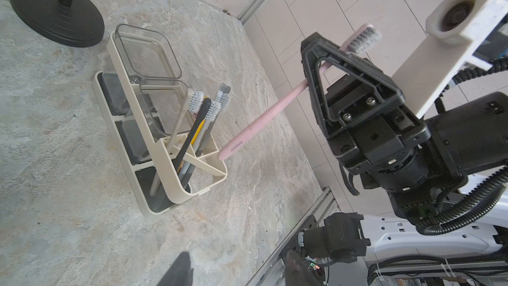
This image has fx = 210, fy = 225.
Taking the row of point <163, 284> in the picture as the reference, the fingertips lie above it.
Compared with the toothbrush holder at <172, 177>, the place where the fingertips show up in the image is lower.
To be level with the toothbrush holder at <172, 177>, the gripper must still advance 0.13 m.
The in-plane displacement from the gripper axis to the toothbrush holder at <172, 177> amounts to 0.08 m left and 0.05 m down.
